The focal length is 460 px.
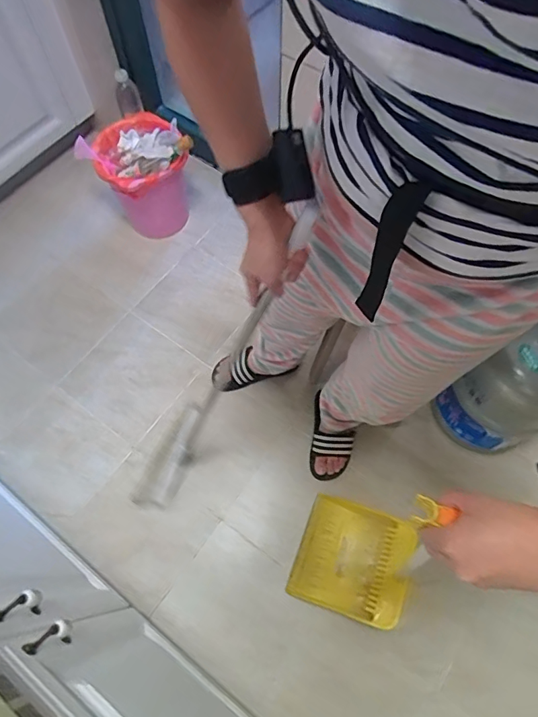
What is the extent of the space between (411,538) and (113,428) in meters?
0.79

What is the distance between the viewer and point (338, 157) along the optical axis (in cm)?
44.2

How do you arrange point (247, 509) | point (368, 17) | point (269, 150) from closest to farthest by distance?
1. point (368, 17)
2. point (269, 150)
3. point (247, 509)

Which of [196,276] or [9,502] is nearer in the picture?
[9,502]

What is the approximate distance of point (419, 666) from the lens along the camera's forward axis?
1034 mm

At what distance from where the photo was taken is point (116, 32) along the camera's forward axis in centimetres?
137.1

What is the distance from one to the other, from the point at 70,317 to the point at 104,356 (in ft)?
0.66

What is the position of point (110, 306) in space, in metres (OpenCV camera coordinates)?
(-0.480, -0.158, 1.405)

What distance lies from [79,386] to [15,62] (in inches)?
38.79

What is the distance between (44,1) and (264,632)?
5.706 feet

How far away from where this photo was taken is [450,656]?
102.7 cm

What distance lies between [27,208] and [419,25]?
1574 mm

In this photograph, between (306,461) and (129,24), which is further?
(129,24)

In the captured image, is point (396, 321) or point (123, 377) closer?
point (396, 321)

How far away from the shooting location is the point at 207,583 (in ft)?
3.63

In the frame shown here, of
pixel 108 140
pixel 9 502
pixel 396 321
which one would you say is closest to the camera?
pixel 396 321

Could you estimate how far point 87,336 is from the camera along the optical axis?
1.37m

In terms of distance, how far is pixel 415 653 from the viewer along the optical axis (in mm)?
1051

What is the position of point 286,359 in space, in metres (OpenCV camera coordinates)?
(0.044, 0.003, 1.152)

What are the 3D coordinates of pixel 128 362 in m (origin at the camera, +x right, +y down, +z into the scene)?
(-0.401, 0.011, 1.318)

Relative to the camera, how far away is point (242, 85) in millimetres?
427

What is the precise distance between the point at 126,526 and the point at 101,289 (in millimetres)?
727

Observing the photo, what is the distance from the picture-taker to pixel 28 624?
1.973 ft
